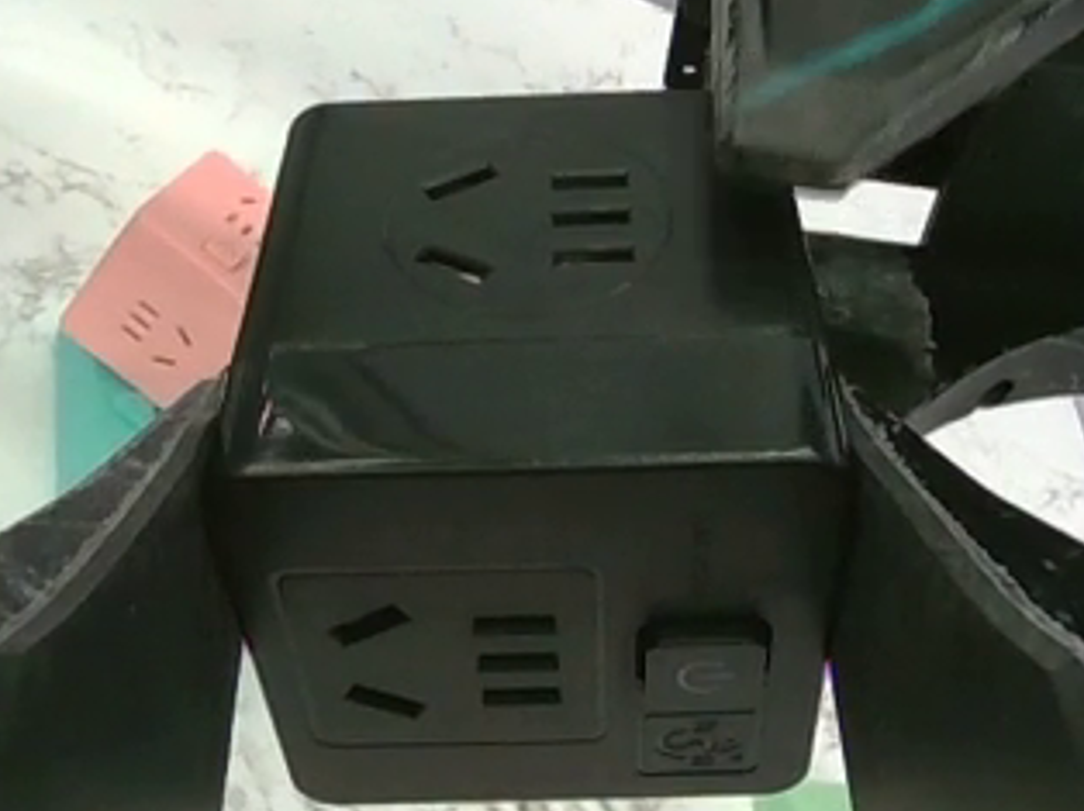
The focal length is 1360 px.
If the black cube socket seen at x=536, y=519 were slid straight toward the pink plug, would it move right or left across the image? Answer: left
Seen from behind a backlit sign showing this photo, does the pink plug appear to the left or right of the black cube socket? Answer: right
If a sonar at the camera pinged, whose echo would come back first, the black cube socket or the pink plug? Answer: the black cube socket
